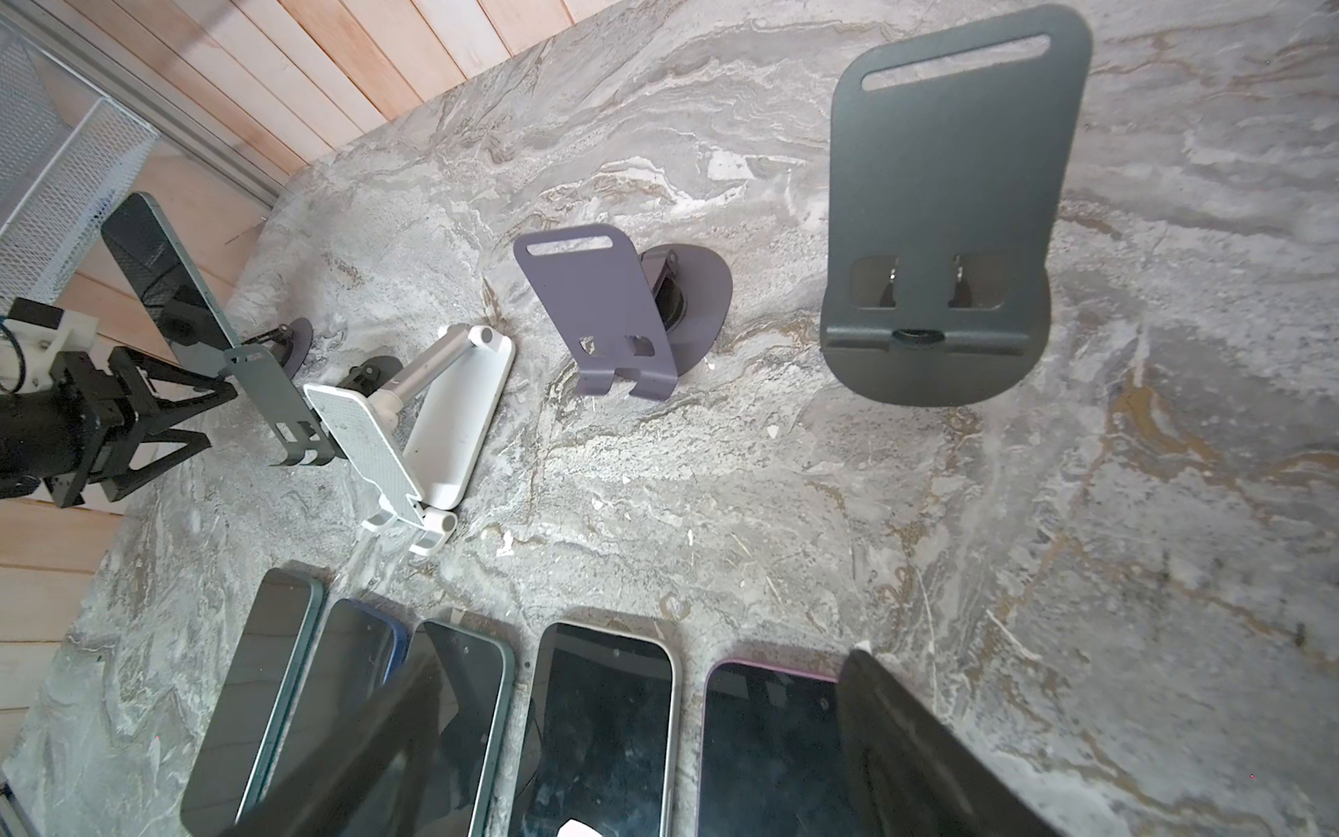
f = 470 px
> Is the purple stand seen at [611, 294] narrow enough relative to a 5 cm gripper opening?
[1] Yes
[2] No
[2] No
> Toward the phone seen at [602, 725], does the purple stand seen at [611, 294] need to move up or down in the image?
[1] up
[2] down
[2] down
> Against the purple stand seen at [611, 294], is the white stand seen at [476, 356] farther from or nearer to the camera? Select farther or closer.
[1] closer
[2] farther
[2] farther
> Camera-relative depth: does the white stand seen at [476, 356] move closer or farther to get to the phone seen at [602, 725]?
[1] closer
[2] farther
[1] closer
> When the white stand seen at [476, 356] is moved to the phone seen at [602, 725], is the motion up or down in the image?
[1] up
[2] down
[2] down
